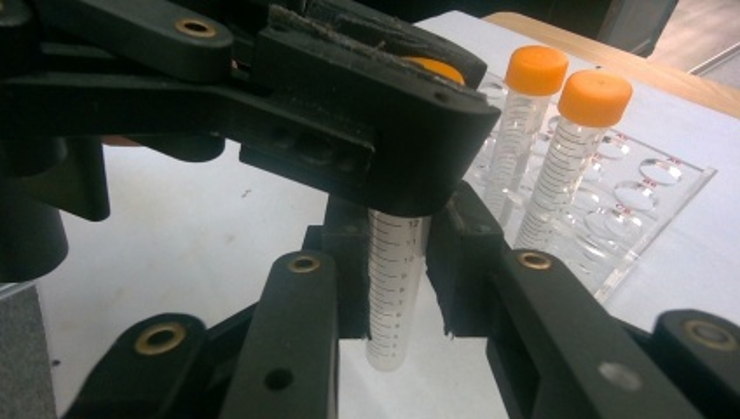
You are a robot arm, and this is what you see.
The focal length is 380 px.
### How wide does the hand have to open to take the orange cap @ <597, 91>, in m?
0.019 m

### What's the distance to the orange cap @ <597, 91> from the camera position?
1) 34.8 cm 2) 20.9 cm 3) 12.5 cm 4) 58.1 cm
3

